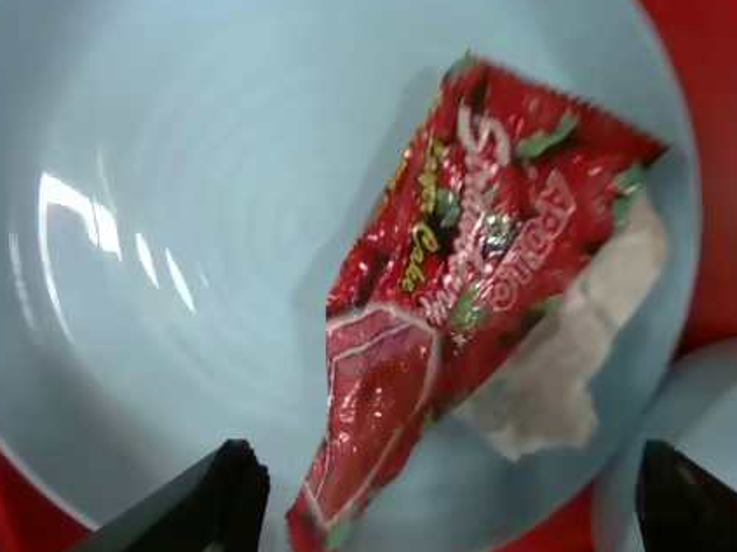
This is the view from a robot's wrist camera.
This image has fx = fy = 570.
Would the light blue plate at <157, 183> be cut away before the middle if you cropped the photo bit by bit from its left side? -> yes
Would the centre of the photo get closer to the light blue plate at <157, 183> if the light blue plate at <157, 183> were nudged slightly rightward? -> yes
